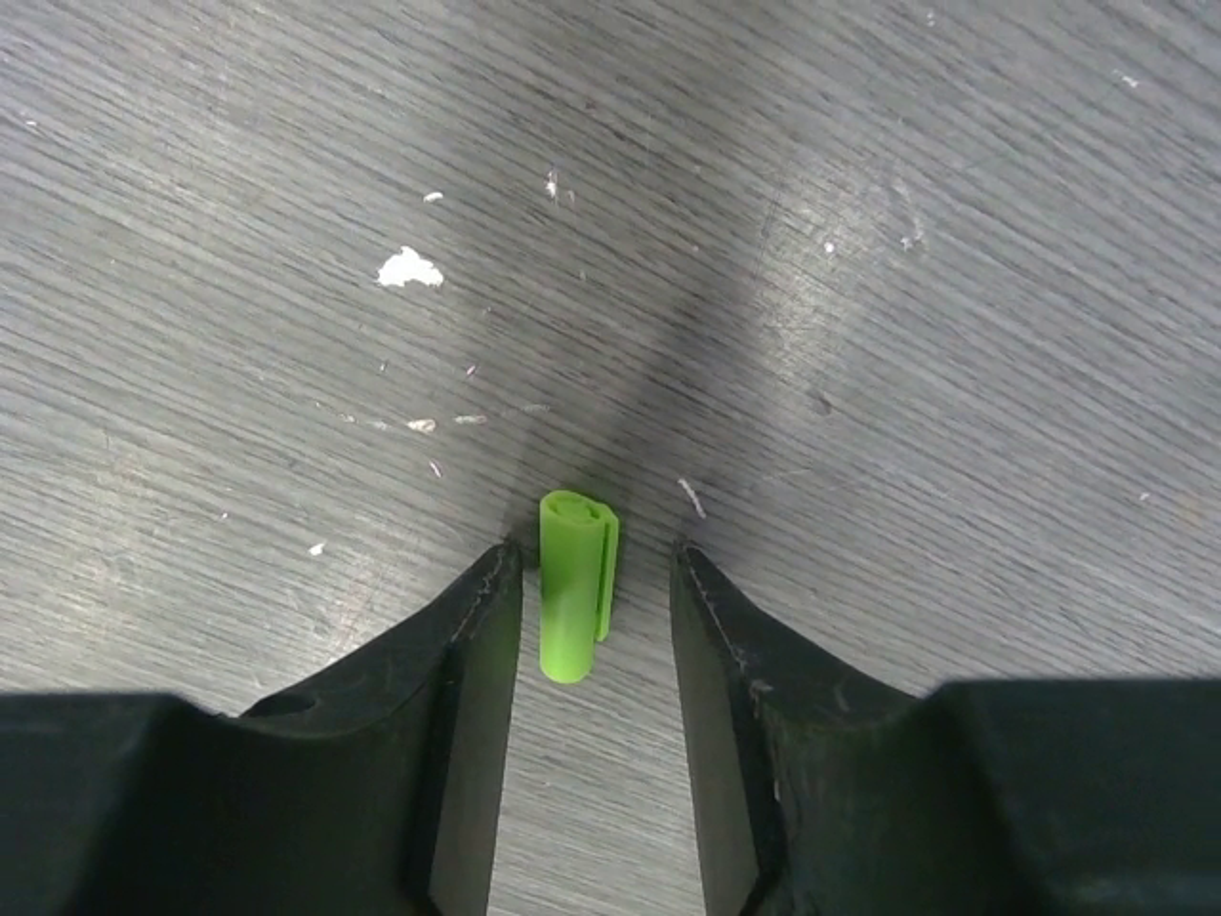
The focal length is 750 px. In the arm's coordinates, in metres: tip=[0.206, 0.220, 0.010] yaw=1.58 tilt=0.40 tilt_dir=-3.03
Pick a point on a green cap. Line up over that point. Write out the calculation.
Green cap: at (579, 529)
Going straight down, the gripper lands at: (589, 556)
Gap right in the image ~ -0.002 m
Gap up in the image ~ 0.011 m
Image right, in the arm's axes = (cos(yaw), sin(yaw)) = (cos(1.58), sin(1.58)) = (-0.009, 1.000)
Image up, in the arm's axes = (-sin(yaw), cos(yaw)) = (-1.000, -0.009)
Move = gap right * image right + gap up * image up = -0.002 * (-0.009, 1.000) + 0.011 * (-1.000, -0.009) = (-0.011, -0.002) m
Goal = tip + move = (0.206, 0.220) + (-0.011, -0.002) = (0.195, 0.218) m
Distance to move = sqrt((-0.011)**2 + (-0.002)**2) = 0.011 m
Already lined up (within 0.02 m)? 0.011 < 0.02, so yes
